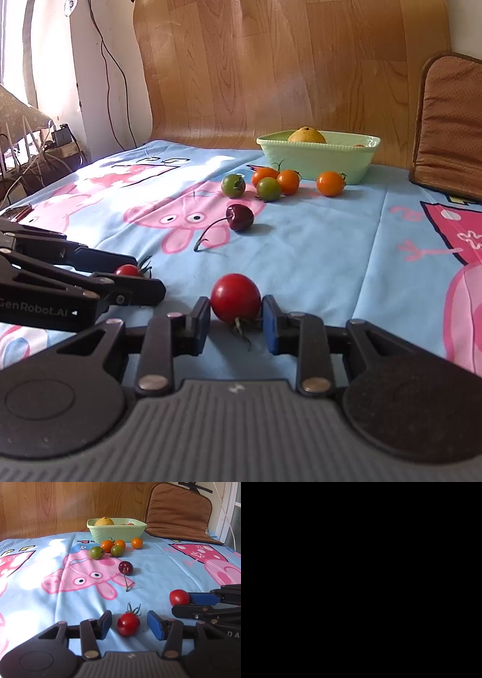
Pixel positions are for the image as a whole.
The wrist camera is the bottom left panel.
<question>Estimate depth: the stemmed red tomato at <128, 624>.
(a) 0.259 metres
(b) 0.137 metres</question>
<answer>(b)</answer>
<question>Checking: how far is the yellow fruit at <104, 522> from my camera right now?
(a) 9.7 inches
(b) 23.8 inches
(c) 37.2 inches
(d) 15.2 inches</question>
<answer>(d)</answer>
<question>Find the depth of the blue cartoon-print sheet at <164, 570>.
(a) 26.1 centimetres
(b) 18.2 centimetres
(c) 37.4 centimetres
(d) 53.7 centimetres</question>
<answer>(a)</answer>
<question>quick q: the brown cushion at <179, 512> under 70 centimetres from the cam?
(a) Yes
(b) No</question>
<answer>(a)</answer>
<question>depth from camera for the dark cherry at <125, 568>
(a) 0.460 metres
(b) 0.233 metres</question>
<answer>(b)</answer>
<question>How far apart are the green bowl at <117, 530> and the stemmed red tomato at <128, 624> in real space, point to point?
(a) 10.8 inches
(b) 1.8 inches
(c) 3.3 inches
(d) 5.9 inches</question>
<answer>(a)</answer>
